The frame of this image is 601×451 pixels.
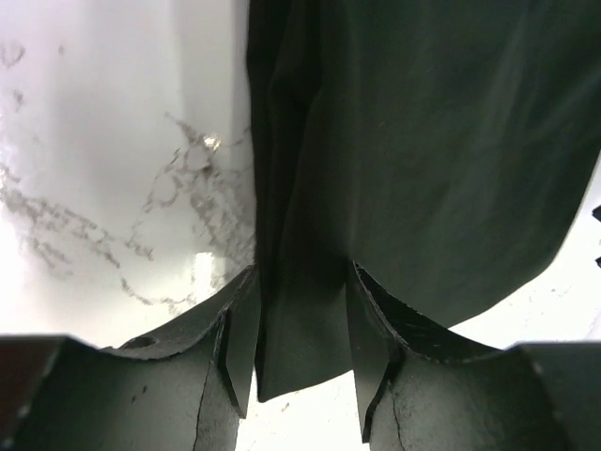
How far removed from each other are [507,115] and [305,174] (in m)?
0.12

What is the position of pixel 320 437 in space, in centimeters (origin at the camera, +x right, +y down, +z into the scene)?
(1.1, 14.9, 26.0)

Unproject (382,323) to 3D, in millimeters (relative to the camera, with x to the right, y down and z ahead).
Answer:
(18, 23, 88)

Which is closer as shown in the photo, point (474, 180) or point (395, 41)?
point (395, 41)

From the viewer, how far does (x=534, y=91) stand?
0.650 ft

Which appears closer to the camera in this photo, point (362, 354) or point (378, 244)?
point (362, 354)

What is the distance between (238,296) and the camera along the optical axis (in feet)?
0.35

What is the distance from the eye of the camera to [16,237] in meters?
0.12

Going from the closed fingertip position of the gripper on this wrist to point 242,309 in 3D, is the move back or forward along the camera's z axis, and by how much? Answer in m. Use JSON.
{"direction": "back", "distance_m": 0.045}

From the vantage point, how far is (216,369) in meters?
0.08

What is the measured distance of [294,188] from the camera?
0.466 ft

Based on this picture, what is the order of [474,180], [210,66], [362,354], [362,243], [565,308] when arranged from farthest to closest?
[565,308]
[474,180]
[362,243]
[210,66]
[362,354]

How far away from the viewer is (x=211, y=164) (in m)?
0.14

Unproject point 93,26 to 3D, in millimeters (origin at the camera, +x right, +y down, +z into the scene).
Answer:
(-63, -59, 107)

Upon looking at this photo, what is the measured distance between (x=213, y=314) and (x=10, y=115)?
8.4 centimetres

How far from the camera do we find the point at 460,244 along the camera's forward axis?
0.698 ft

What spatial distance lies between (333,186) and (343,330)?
3.05 inches

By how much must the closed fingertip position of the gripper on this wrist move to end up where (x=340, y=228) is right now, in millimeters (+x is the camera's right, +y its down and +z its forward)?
(16, -18, 5)

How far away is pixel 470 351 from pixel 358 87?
0.10 metres

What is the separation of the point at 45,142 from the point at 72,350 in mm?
104

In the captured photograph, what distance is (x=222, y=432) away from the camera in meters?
0.08

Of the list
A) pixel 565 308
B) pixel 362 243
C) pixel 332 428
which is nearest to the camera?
pixel 362 243

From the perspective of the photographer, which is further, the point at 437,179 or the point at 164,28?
the point at 437,179

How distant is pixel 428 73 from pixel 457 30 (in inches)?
0.84

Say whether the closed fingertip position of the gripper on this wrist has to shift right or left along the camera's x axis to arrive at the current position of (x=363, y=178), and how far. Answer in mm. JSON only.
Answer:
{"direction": "right", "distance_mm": 26}

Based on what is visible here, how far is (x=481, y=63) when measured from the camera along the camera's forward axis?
166 millimetres

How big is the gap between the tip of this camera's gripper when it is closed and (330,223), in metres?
0.02
